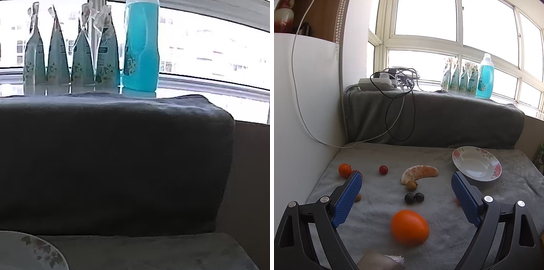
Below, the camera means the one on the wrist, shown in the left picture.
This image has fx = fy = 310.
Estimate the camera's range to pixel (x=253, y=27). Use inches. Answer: Depth: 52.3 inches.
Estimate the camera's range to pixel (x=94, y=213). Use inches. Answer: Depth: 18.1 inches.
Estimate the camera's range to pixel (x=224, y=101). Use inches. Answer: Depth: 51.3 inches.
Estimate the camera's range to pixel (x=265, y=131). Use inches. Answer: Depth: 20.6 inches.
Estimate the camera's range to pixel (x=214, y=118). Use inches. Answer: Depth: 18.6 inches.
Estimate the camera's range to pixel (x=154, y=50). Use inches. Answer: Depth: 28.8 inches.
